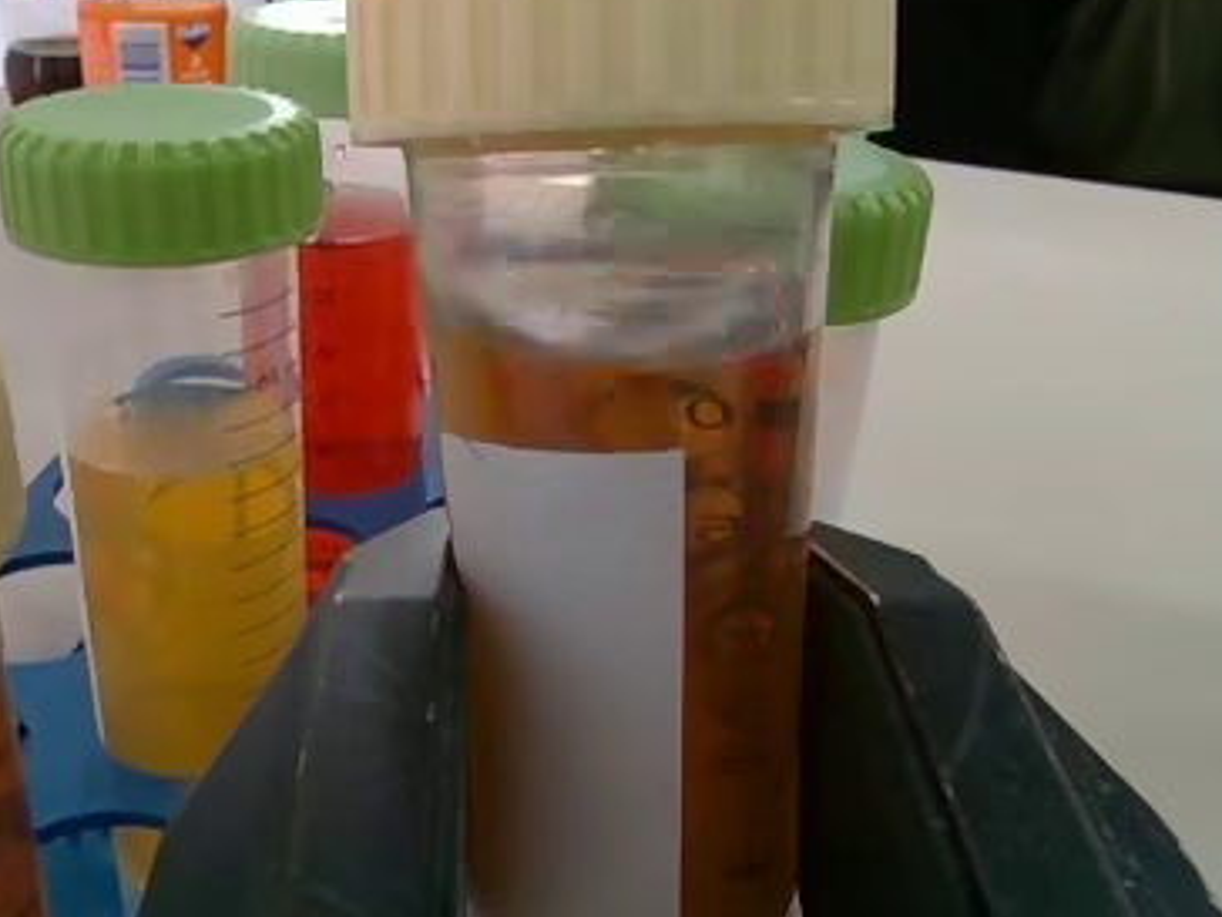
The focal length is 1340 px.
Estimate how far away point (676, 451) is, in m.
0.074
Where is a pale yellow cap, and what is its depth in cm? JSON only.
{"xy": [636, 15], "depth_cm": 6.7}
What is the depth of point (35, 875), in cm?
9.5
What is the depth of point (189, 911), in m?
0.062
